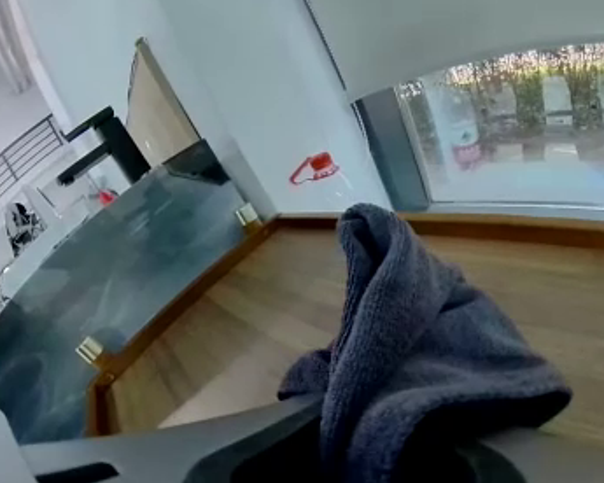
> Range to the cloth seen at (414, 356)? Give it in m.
Around 0.083m.
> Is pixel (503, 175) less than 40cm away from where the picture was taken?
Nope.
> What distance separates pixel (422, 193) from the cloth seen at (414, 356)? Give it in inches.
Around 23.2in.
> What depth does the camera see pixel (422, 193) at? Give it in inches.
Around 23.3in.
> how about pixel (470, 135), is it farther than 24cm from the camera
Yep.
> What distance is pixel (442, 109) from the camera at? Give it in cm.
Around 56.9cm.
